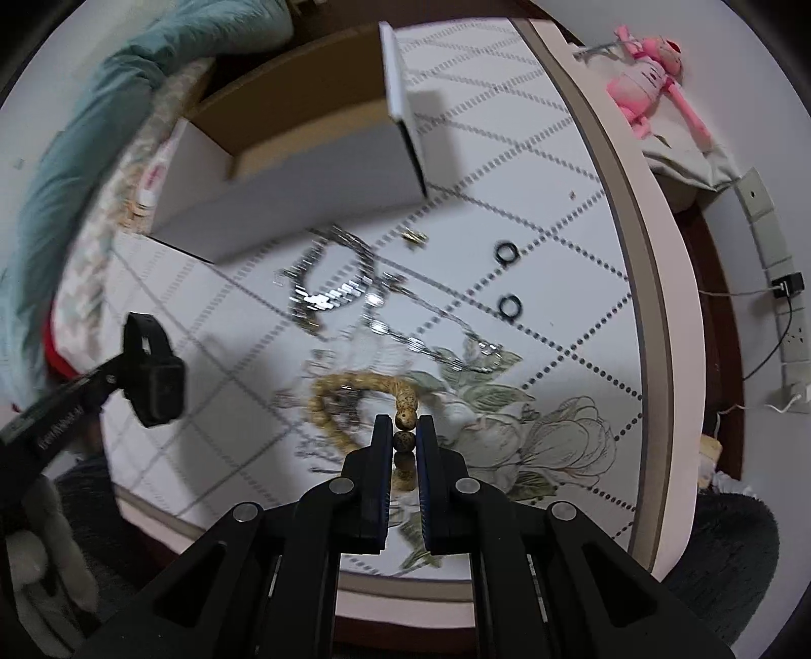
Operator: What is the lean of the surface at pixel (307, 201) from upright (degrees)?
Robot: 1
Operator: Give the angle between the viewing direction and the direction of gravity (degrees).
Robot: 15
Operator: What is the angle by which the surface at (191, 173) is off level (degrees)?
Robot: 88
